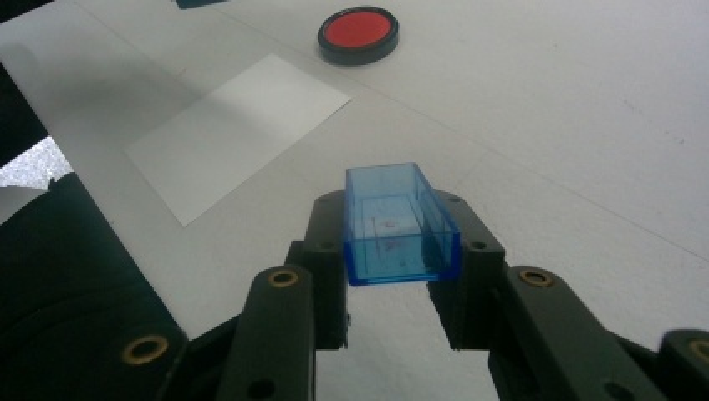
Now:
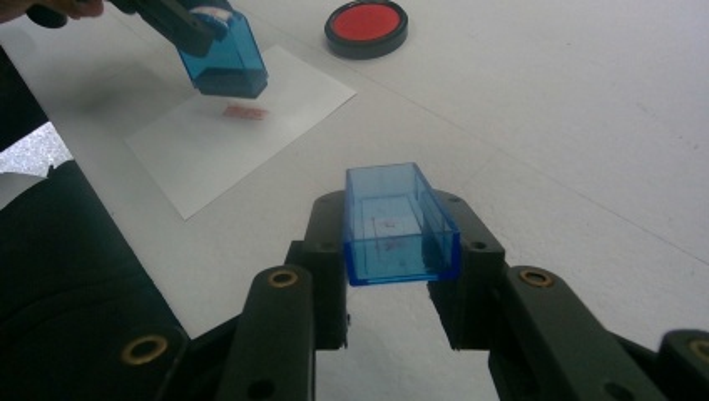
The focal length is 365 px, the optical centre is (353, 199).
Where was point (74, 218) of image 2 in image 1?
[75, 227]
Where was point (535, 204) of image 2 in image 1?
[528, 202]
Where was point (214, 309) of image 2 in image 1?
[214, 313]
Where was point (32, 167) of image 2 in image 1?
[31, 182]
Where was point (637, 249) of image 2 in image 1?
[628, 243]
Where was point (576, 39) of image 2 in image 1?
[563, 40]
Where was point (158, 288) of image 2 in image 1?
[158, 294]
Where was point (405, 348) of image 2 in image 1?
[403, 346]
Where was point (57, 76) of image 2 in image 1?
[56, 89]
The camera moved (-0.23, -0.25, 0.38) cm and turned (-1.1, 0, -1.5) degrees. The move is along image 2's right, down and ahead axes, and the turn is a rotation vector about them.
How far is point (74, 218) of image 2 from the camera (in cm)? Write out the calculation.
In image 1: (75, 227)
Lens distortion: small
With the camera's turn undone = (75, 227) rotated by (1.1, 0, 1.5) degrees = (75, 213)
Disparity in y = 213 - 218 = -5 px, too small to triangulate
Depth by eye ≈ 24.5 cm
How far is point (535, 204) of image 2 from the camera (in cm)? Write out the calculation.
In image 1: (528, 202)
Lens distortion: small
With the camera's turn undone = (528, 202) rotated by (1.1, 0, 1.5) degrees = (528, 200)
Disparity in x = 528 - 535 = -7 px, too small to triangulate
Depth by eye ≈ 20.0 cm
